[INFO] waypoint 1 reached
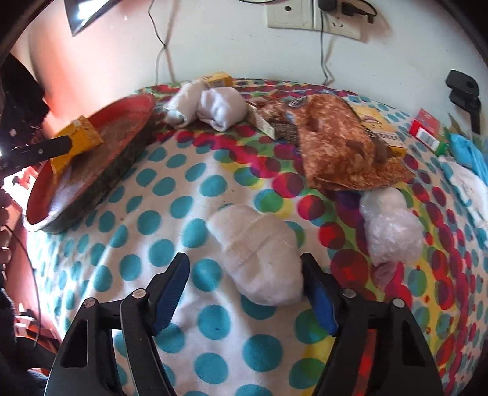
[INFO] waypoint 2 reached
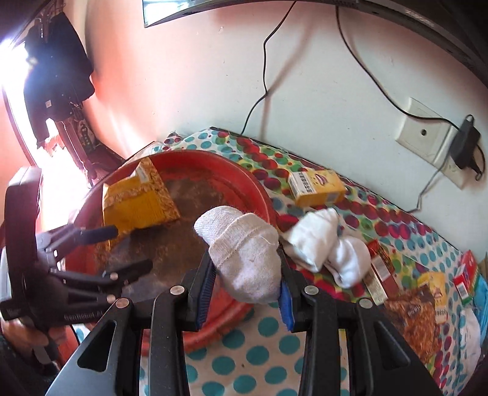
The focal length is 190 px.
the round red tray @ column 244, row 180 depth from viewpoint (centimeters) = 28
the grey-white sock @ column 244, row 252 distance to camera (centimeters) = 10
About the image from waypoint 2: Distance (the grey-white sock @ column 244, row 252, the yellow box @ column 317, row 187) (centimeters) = 21
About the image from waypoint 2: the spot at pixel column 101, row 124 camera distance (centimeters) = 117
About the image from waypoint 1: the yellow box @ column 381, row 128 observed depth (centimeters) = 16
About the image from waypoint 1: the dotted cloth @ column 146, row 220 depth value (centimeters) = 16
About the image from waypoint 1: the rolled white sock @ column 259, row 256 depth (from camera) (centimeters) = 9
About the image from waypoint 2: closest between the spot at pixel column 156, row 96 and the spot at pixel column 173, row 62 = spot at pixel column 173, row 62
